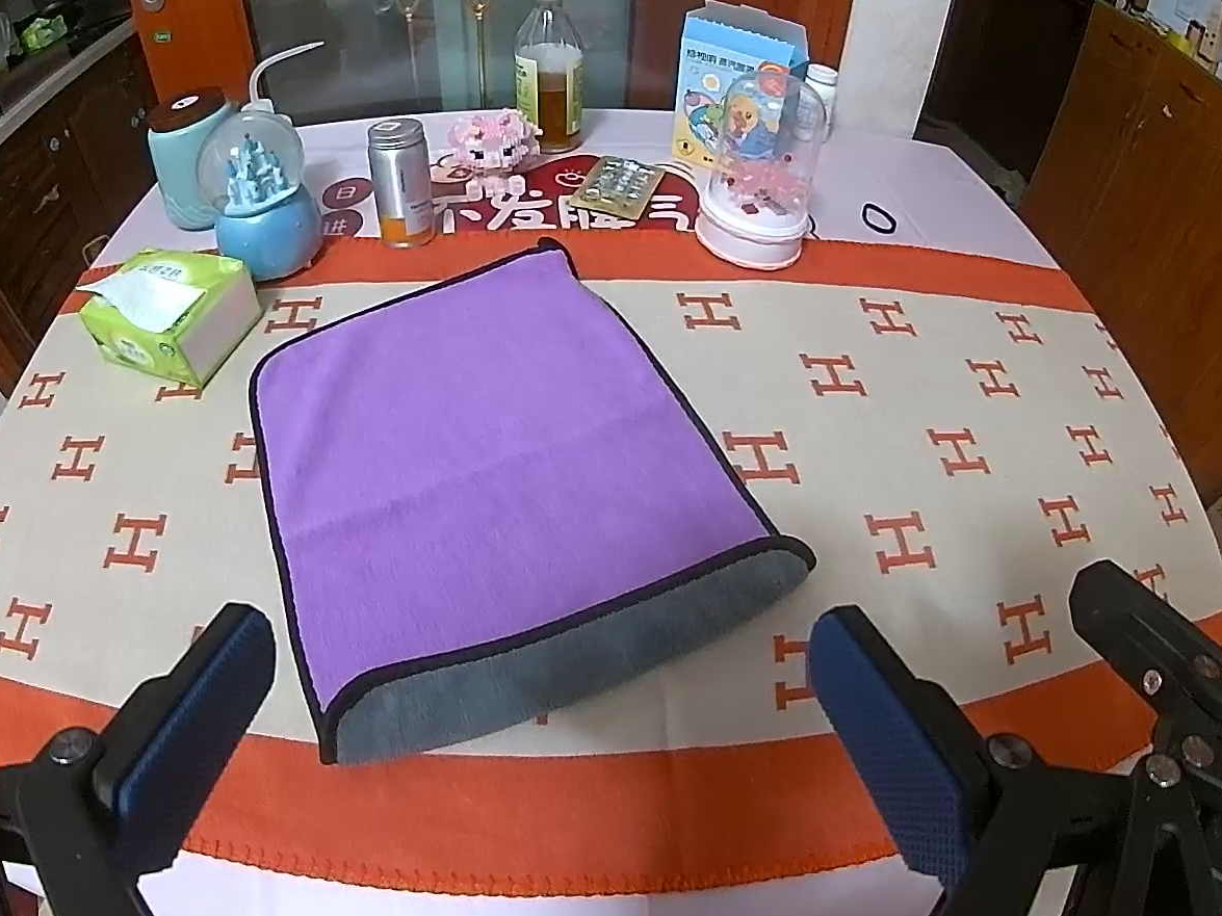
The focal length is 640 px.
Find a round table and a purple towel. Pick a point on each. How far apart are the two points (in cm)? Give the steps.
Round table: pixel (1007, 454), depth ≈ 41.4 cm
Purple towel: pixel (477, 475), depth ≈ 40.5 cm
Difference across the image ≈ 41.6 cm
Depth difference = 41.4 - 40.5 = 0.9 cm
Total distance = sqrt(difference across the image^2 + depth difference^2) = sqrt(41.6^2 + 0.9^2) = 41.6 cm
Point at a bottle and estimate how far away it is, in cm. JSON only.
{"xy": [550, 85], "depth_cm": 60.7}
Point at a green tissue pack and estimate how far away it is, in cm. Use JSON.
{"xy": [171, 314], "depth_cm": 42.2}
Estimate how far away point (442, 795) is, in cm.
28.8
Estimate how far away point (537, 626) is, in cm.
33.5
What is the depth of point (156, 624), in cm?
34.0
